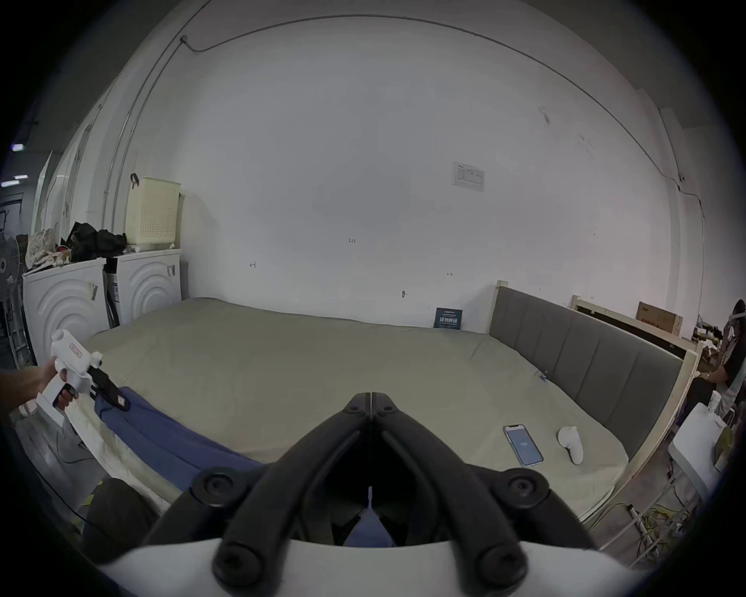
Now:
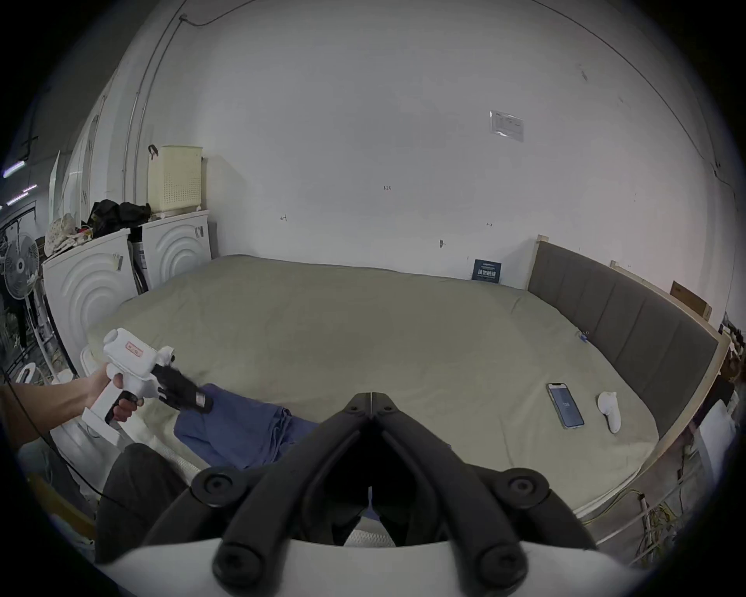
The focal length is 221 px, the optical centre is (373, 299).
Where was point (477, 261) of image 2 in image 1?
[438, 309]
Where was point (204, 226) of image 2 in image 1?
[176, 265]
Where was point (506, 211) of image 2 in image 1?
[466, 260]
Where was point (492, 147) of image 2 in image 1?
[453, 199]
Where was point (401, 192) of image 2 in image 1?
[365, 244]
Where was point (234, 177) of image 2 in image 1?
[208, 218]
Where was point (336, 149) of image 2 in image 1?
[306, 201]
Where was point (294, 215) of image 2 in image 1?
[263, 263]
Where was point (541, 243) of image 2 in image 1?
[500, 288]
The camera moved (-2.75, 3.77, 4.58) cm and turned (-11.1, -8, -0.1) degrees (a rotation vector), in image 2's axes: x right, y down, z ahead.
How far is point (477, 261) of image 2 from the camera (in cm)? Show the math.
Match in image 1: (438, 309)
Lens distortion: too large to triangulate
Depth ≈ 121.7 cm
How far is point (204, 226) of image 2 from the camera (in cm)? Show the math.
Match in image 1: (176, 265)
Lens distortion: too large to triangulate
Depth ≈ 119.3 cm
